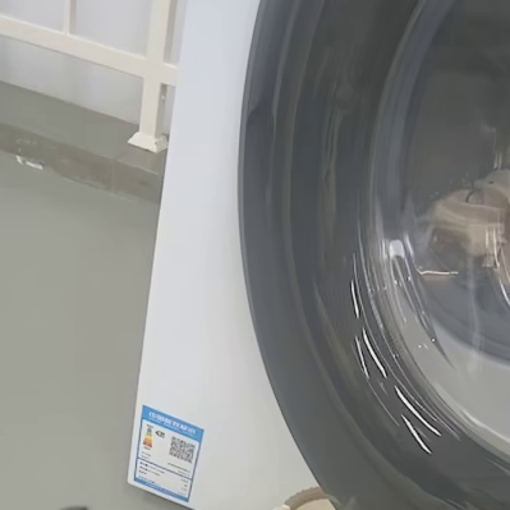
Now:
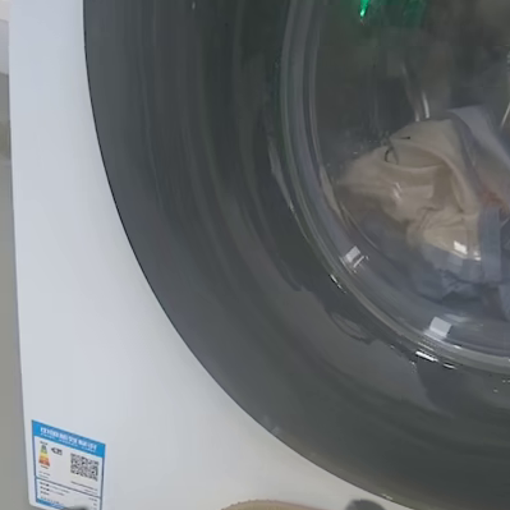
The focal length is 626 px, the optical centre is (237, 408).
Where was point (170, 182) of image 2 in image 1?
[294, 209]
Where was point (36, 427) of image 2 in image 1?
[145, 411]
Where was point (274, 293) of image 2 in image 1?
[369, 303]
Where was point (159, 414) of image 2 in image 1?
[254, 407]
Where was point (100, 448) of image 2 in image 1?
[199, 433]
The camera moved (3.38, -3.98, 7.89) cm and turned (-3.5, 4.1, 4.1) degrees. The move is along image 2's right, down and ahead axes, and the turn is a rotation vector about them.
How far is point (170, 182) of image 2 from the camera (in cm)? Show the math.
In image 1: (294, 209)
Lens distortion: small
Corrected for the turn = (294, 209) rotated by (3.5, -4.1, -4.1) degrees = (234, 165)
Shift in x = 234 − 170 = 64 px
Pixels from centre = 234 − 237 = -3 px
Depth = (focal length × move right − pixels from centre × move ahead) ÷ shift = (626 × 3.38 − (-3) × 7.89) ÷ 64 = (2115.88 − (-23.67)) ÷ 64 = 2139.55 ÷ 64 = 33.4 cm
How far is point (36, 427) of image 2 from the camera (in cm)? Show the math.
In image 1: (145, 411)
Lens distortion: small
Corrected for the turn = (145, 411) rotated by (3.5, -4.1, -4.1) degrees = (98, 381)
Shift in x = 98 − 36 = 62 px
Pixels from centre = 98 − 237 = -139 px
Depth = (focal length × move right − pixels from centre × move ahead) ÷ shift = (626 × 3.38 − (-139) × 7.89) ÷ 62 = (2115.88 − (-1096.71)) ÷ 62 = 3212.59 ÷ 62 = 51.8 cm
